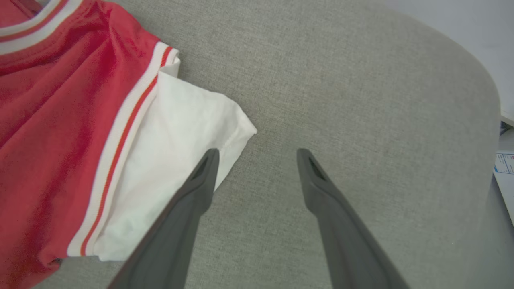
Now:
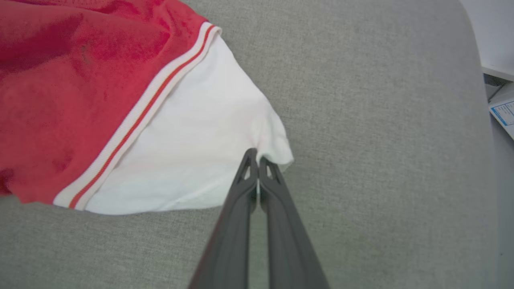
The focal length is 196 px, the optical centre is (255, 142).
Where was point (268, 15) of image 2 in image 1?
[299, 131]
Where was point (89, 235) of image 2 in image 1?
out of view
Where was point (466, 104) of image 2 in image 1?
[462, 231]
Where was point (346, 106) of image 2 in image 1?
hidden
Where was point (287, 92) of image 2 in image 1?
[303, 222]
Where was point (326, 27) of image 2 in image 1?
[355, 148]
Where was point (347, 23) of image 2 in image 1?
[378, 142]
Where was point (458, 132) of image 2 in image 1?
[446, 258]
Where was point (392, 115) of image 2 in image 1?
[394, 245]
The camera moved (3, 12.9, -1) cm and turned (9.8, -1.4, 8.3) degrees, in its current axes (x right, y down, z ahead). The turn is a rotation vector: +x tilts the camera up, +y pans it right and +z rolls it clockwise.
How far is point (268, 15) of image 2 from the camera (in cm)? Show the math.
Same point in image 1: (299, 131)
Lens distortion: small
Corrected for the turn = (299, 131) rotated by (-9.8, 1.4, -8.3) degrees = (305, 158)
Disparity in y = 158 - 15 = 143 px
Pixels from centre = 158 - 142 = 16 px
Depth = (focal length · move down - pixels from centre · move ahead) / disparity = (196 · 12.9 - 16 · (-1)) / 143 = (2528.4 - (-16)) / 143 = 2544.4 / 143 = 17.8 cm
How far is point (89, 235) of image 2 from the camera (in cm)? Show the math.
Same point in image 1: out of view, so can't triangulate
Depth by eye ≈ 12.9 cm
